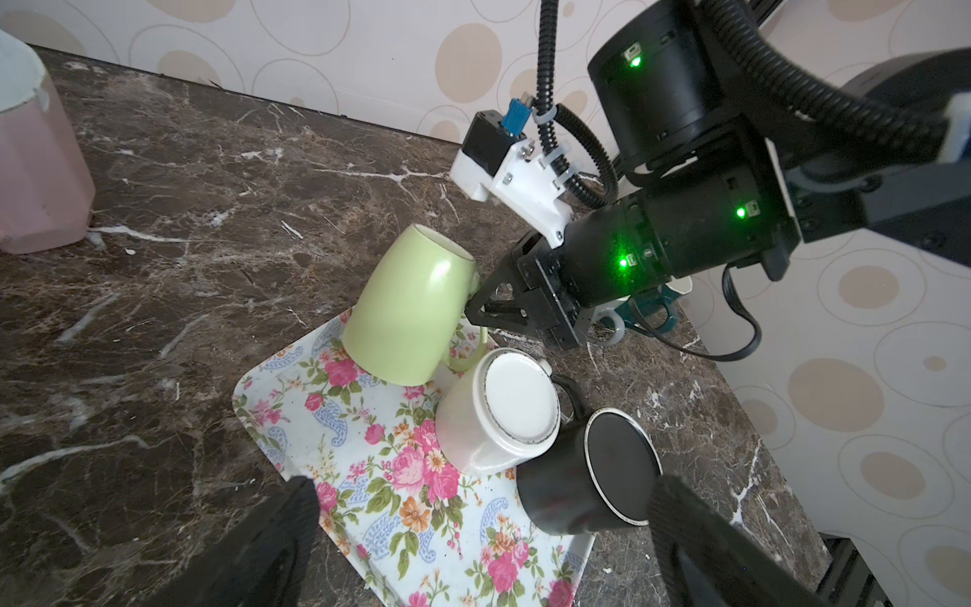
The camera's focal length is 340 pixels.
To widen the gap from the flowered tray seen at 433,532, which vertical direction should the gripper move in the picture?
up
Along the horizontal axis, is the gripper to the left of the green mug seen at 406,314? (yes/no)
no
Would a leftward move of the gripper carry it toward the white mug seen at 497,418? (yes/no)
no
The spot occupied by the white mug seen at 497,418 is where the flowered tray seen at 433,532 needs to end up; what move in the camera's left/right, up/down and forward/back directions gets it there?
right by 5 centimetres, then up by 9 centimetres, then back by 2 centimetres
Image-space vertical direction needed to move the white mug seen at 497,418 onto the green mug seen at 406,314: up or down?
up
